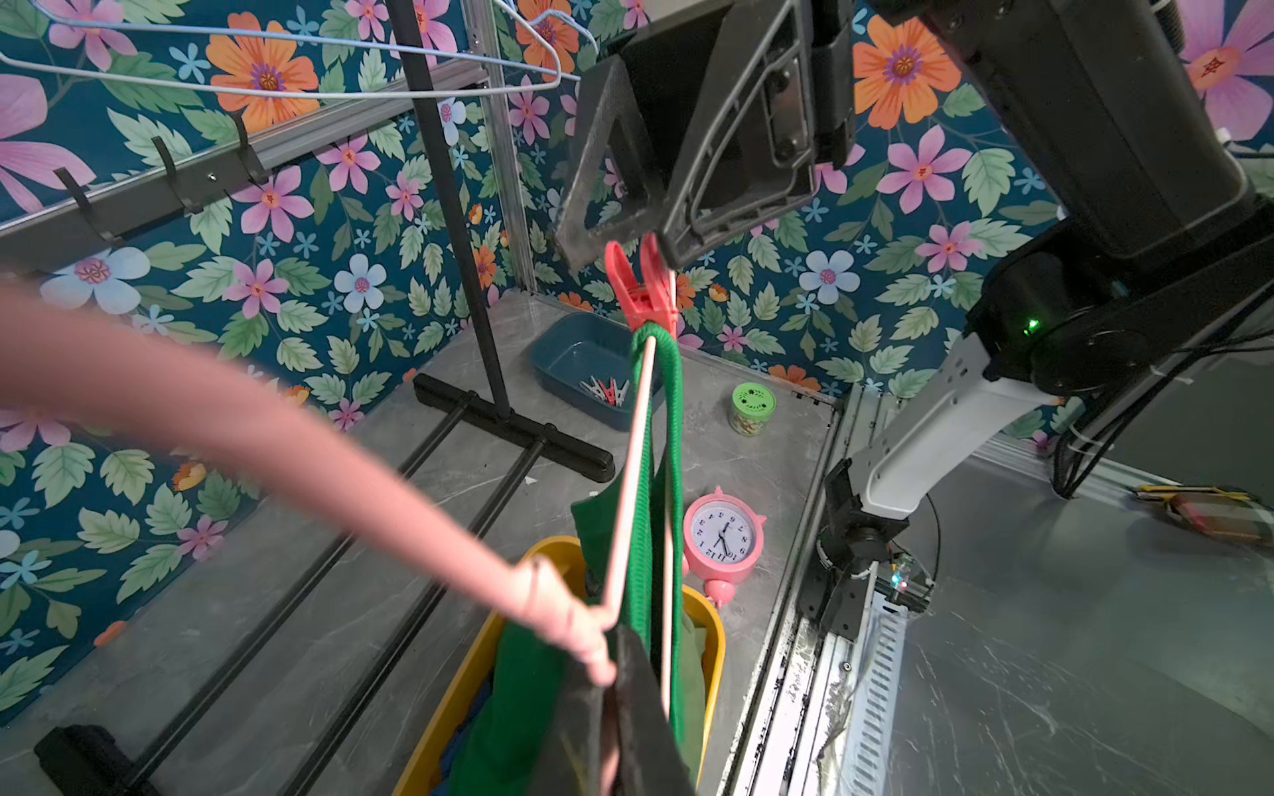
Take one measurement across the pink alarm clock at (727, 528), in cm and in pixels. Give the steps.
Actual size ~ 11.6 cm
Opposite edges: (695, 574), (745, 503)
Apparent size = sqrt((745 - 695)**2 + (574 - 503)**2) = 87 px
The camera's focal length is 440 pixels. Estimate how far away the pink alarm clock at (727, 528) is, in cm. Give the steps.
Depth = focal length * actual size / apparent size = 440 * 11.6 / 87 = 58.7 cm
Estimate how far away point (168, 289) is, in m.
0.505
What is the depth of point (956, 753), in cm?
46.1
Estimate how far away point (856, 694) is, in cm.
49.8
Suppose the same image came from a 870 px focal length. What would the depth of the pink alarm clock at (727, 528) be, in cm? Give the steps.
Depth = focal length * actual size / apparent size = 870 * 11.6 / 87 = 116.0 cm
